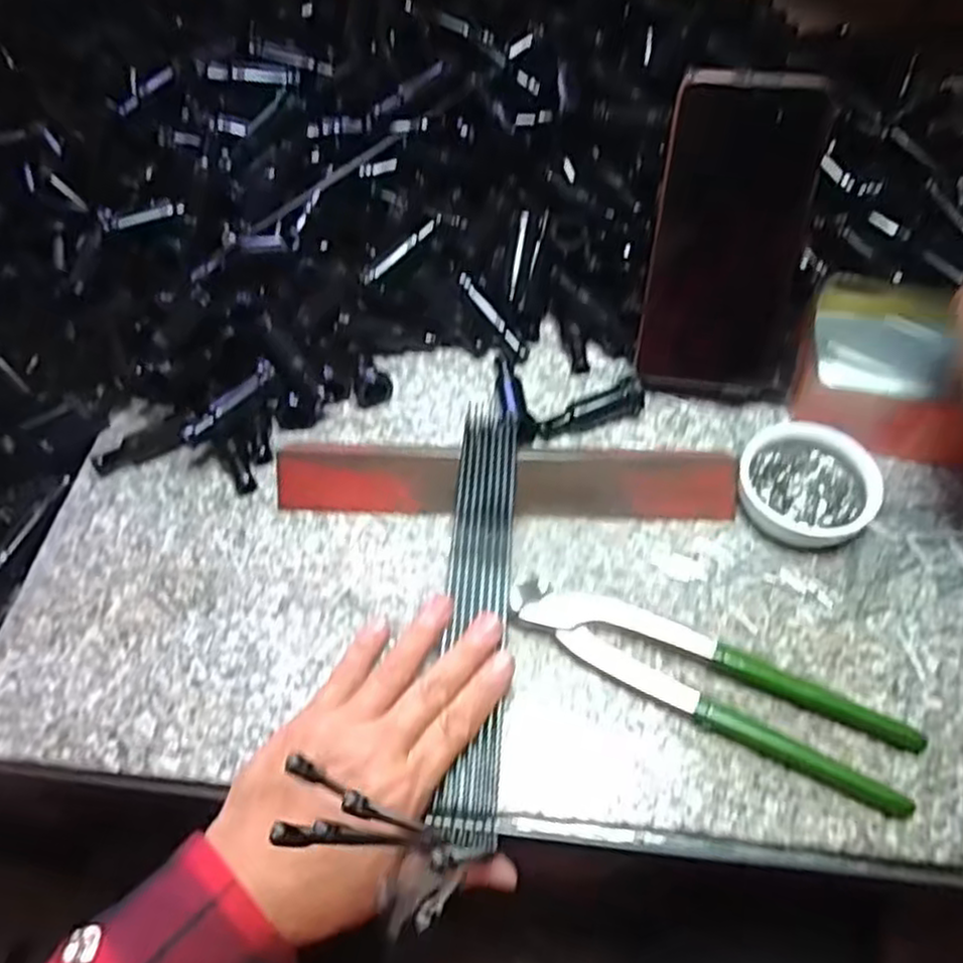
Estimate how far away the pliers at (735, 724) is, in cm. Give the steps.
Opposite edges: (512, 618), (913, 802)
Actual size across the view: about 21.5 cm
Apparent size = sqrt((913 - 512)^2 + (802 - 618)^2) = 441 px
Focal length: about 740 px
Distance from the camera = focal length * actual size / apparent size = 740 * 21.5 / 441 = 36.1 cm
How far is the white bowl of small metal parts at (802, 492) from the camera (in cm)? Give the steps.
Opposite edges: (737, 486), (884, 486)
Actual size across the view: about 8.2 cm
Apparent size = 884 - 737 = 147 px
Distance from the camera = focal length * actual size / apparent size = 740 * 8.2 / 147 = 41.3 cm
